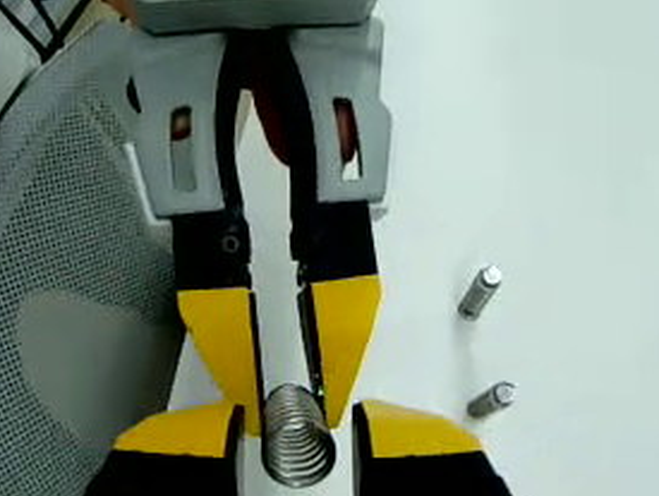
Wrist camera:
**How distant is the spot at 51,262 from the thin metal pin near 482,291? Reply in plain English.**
distance from the thin metal pin near 482,291 to the spot at 51,262 is roughly 28.2 cm

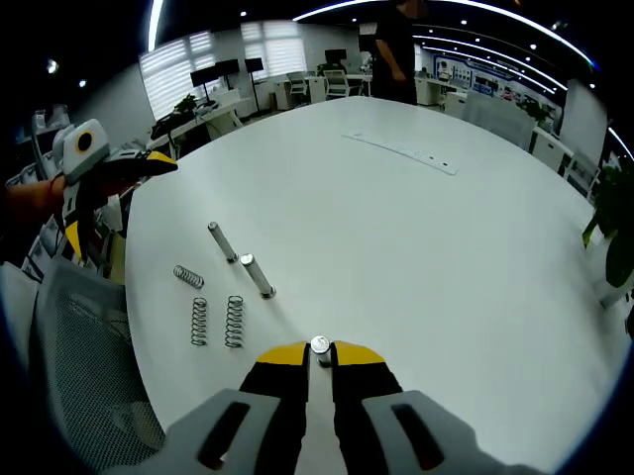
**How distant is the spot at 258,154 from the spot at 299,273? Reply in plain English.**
distance from the spot at 299,273 to the spot at 258,154 is roughly 36.5 cm

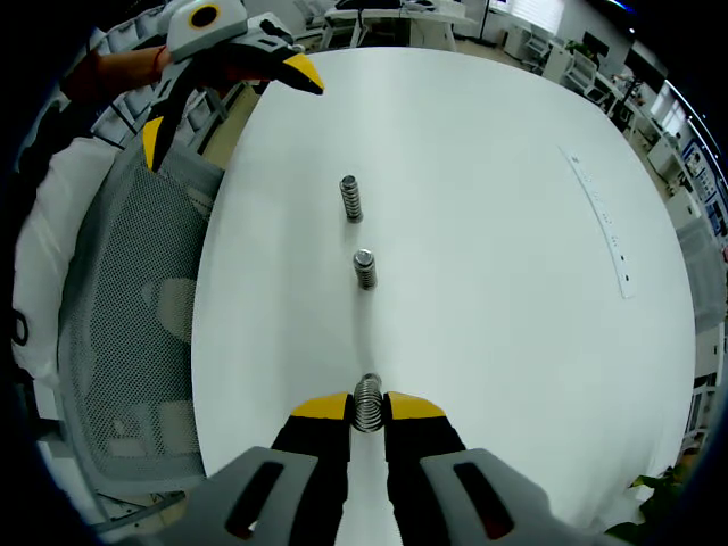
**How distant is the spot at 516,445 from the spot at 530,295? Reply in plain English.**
distance from the spot at 530,295 to the spot at 516,445 is roughly 15.8 cm

